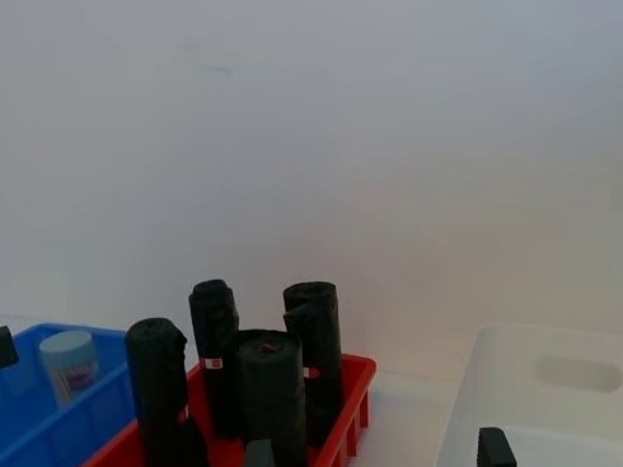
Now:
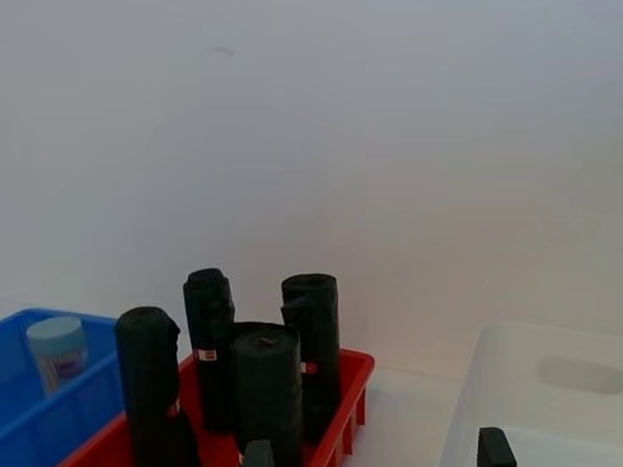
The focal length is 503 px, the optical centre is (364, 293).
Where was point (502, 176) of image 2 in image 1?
[495, 182]
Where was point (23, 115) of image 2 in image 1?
[31, 136]
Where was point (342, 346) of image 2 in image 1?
[344, 351]
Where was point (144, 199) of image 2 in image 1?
[149, 213]
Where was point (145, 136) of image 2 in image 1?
[149, 153]
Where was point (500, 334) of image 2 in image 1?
[496, 335]
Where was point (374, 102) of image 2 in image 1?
[368, 114]
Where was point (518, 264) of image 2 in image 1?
[513, 266]
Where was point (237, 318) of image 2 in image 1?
[241, 327]
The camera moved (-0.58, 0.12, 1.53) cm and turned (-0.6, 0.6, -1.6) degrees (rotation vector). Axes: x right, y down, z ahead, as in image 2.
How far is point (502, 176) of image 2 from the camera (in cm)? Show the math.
Same point in image 1: (495, 182)
Lens distortion: small
With the camera's turn undone = (495, 182) rotated by (0.6, -0.6, 1.6) degrees = (493, 180)
Shift in x = 493 - 502 = -9 px, too small to triangulate
Depth ≈ 48.7 cm
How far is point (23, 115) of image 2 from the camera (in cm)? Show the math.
Same point in image 1: (31, 136)
Lens distortion: small
With the camera's turn undone = (31, 136) rotated by (0.6, -0.6, 1.6) degrees = (27, 120)
Shift in y = 120 - 115 = 5 px, too small to triangulate
Depth ≈ 62.2 cm
